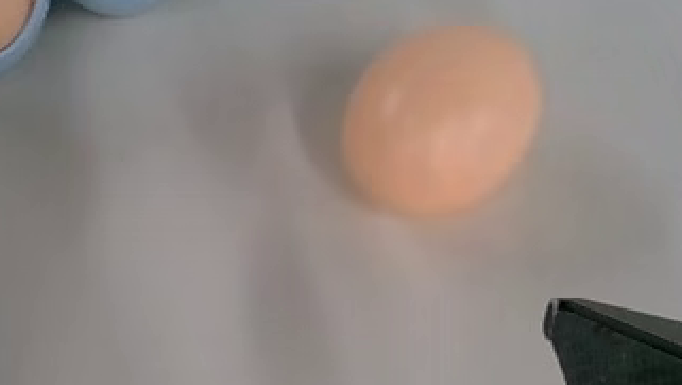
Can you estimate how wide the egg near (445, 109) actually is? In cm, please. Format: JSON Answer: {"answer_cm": 4.4}
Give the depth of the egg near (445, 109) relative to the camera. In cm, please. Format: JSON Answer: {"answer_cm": 19.0}
